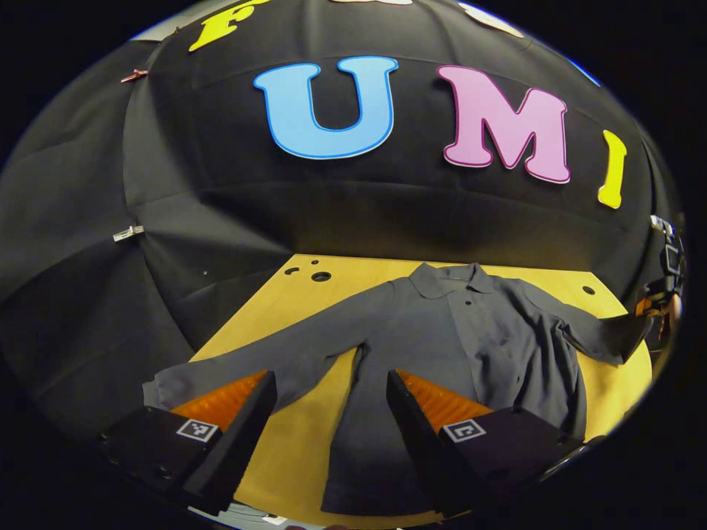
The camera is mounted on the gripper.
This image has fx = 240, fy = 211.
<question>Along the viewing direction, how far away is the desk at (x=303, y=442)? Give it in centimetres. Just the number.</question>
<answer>21.1</answer>
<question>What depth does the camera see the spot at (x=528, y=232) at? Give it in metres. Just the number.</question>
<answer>0.508</answer>
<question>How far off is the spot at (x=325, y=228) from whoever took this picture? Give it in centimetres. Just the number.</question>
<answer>64.6</answer>
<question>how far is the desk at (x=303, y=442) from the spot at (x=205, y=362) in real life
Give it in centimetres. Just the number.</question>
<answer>23.6</answer>
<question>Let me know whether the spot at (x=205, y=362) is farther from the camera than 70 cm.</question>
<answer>no</answer>
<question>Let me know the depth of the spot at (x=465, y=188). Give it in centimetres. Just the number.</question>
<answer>48.1</answer>
